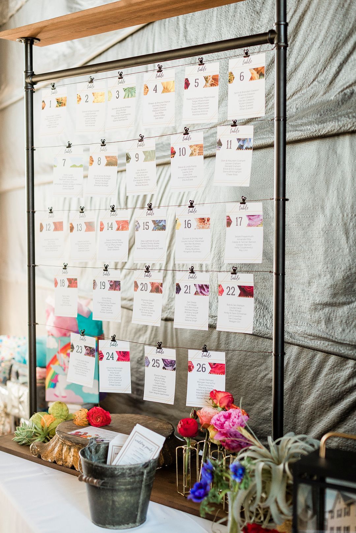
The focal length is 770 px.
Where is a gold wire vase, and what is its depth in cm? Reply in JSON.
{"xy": [187, 467], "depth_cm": 186.4}
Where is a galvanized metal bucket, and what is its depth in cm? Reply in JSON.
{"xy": [116, 488], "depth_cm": 168.8}
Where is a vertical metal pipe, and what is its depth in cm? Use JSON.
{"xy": [31, 224], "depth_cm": 224.4}
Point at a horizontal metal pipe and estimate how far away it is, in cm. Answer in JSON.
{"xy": [156, 57], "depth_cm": 199.6}
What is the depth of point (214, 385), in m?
1.939
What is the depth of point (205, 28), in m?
2.142
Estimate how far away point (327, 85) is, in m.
1.835
